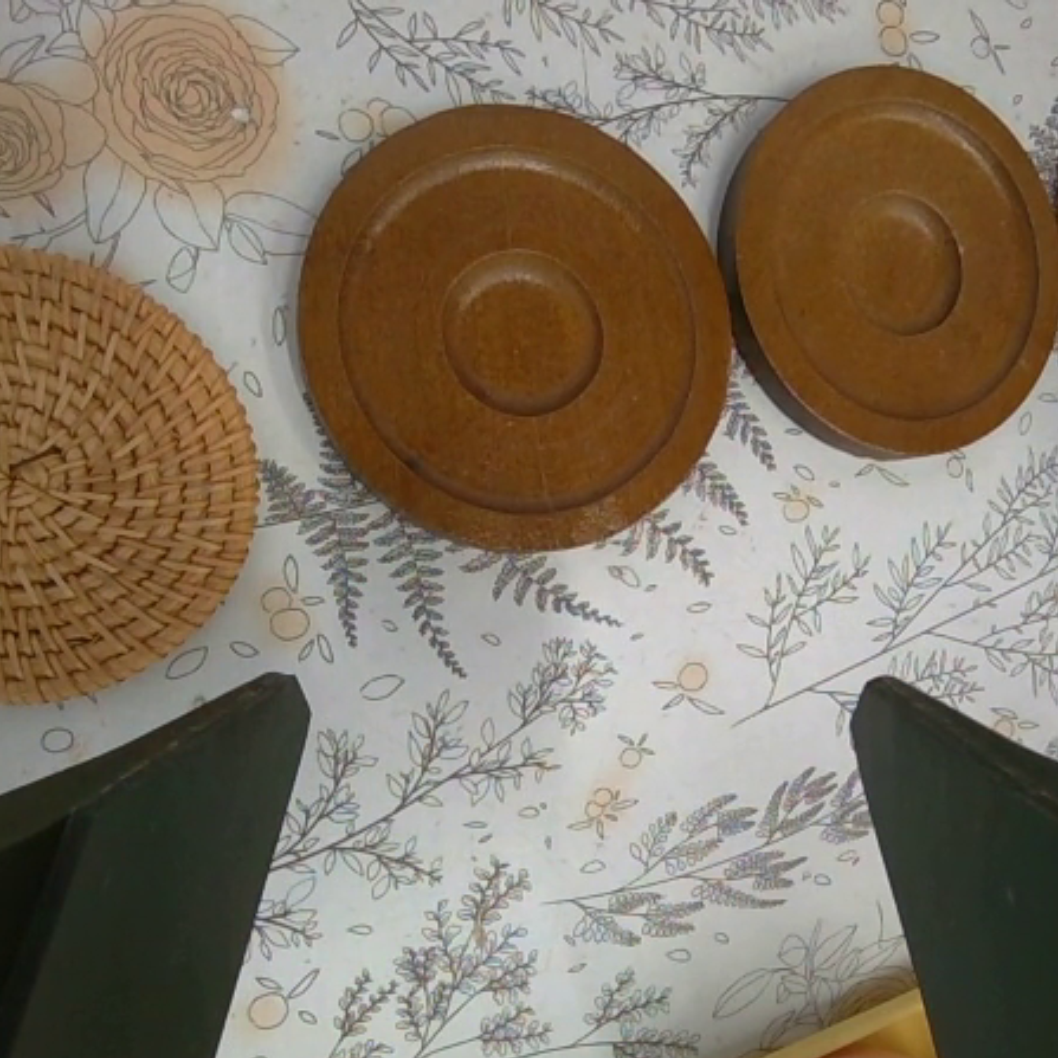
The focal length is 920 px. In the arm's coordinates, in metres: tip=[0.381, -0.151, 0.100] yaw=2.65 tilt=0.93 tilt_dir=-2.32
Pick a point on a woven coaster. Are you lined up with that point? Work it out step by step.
Woven coaster: at (50, 462)
Going straight down, the gripper lands at: (471, 660)
Error right in the image: about -0.093 m
Error up in the image: about 0.045 m
Image right, in the arm's axes = (cos(yaw), sin(yaw)) = (cos(2.65), sin(2.65)) = (-0.882, 0.472)
Image up, in the arm's axes = (-sin(yaw), cos(yaw)) = (-0.472, -0.882)
Move = error right * image right + error up * image up = -0.093 * (-0.882, 0.472) + 0.045 * (-0.472, -0.882) = (0.061, -0.084) m
New position = tip + move = (0.381, -0.151) + (0.061, -0.084) = (0.442, -0.235) m
Distance to move = sqrt(0.061^2 + (-0.084)^2) = 0.104 m
Lined up (within 0.02 m)? 0.104 >= 0.02, so no
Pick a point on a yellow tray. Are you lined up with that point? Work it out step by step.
Yellow tray: at (895, 1028)
Going straight down, the gripper lands at: (471, 660)
Error right in the image: about 0.125 m
Error up in the image: about -0.110 m
Image right, in the arm's axes = (cos(yaw), sin(yaw)) = (cos(2.65), sin(2.65)) = (-0.882, 0.472)
Image up, in the arm's axes = (-sin(yaw), cos(yaw)) = (-0.472, -0.882)
Move = error right * image right + error up * image up = 0.125 * (-0.882, 0.472) + (-0.110) * (-0.472, -0.882) = (-0.058, 0.156) m
New position = tip + move = (0.381, -0.151) + (-0.058, 0.156) = (0.323, 0.005) m
Distance to move = sqrt((-0.058)^2 + 0.156^2) = 0.166 m
Lined up (within 0.02 m)? 0.166 >= 0.02, so no
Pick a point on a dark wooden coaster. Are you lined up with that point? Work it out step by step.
Dark wooden coaster: at (517, 337)
Going straight down, the gripper lands at: (471, 660)
Error right in the image: about 0.010 m
Error up in the image: about 0.080 m
Image right, in the arm's axes = (cos(yaw), sin(yaw)) = (cos(2.65), sin(2.65)) = (-0.882, 0.472)
Image up, in the arm's axes = (-sin(yaw), cos(yaw)) = (-0.472, -0.882)
Move = error right * image right + error up * image up = 0.010 * (-0.882, 0.472) + 0.080 * (-0.472, -0.882) = (-0.047, -0.066) m
New position = tip + move = (0.381, -0.151) + (-0.047, -0.066) = (0.334, -0.217) m
Distance to move = sqrt((-0.047)^2 + (-0.066)^2) = 0.081 m
Lined up (within 0.02 m)? 0.081 >= 0.02, so no
